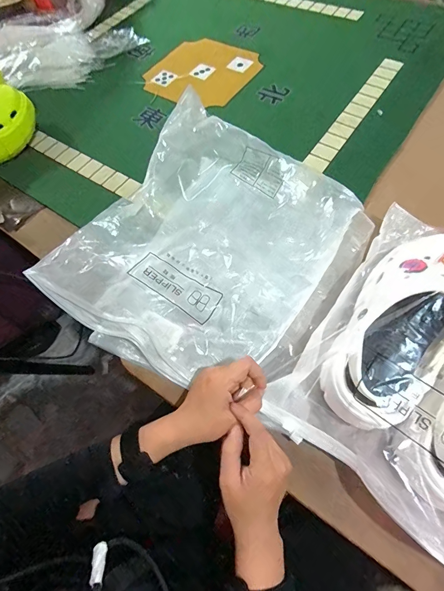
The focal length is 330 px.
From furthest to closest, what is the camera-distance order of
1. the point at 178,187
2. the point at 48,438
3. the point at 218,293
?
the point at 48,438 → the point at 178,187 → the point at 218,293

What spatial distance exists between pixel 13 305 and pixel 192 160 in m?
0.53

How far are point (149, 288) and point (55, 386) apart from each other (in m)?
0.84

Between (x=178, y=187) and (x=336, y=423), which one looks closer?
(x=336, y=423)

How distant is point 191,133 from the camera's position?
0.47 m

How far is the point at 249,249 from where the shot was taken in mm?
455

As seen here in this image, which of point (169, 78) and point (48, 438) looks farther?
point (48, 438)

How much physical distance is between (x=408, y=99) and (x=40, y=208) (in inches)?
26.42

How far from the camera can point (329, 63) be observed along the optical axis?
0.65 m

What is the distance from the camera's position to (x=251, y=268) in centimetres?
43.8

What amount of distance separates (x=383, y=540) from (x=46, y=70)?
3.122 feet

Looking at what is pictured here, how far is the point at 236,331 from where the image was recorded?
0.42 metres

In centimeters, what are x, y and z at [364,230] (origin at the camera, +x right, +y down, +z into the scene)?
(20.8, -9.5, 47.7)

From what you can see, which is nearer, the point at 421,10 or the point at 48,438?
the point at 421,10

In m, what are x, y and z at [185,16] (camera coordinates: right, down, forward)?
(-0.085, -0.660, 0.773)

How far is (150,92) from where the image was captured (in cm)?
67.0

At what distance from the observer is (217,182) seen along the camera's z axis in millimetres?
491

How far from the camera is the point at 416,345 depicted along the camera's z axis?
1.039 ft

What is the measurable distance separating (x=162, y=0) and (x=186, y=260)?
765mm

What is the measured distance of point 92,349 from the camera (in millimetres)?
1079

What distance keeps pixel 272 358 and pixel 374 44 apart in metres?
0.68

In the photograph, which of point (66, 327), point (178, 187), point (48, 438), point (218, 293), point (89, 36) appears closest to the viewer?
point (218, 293)

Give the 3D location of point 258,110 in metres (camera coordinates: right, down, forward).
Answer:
(0.068, -0.343, 0.606)
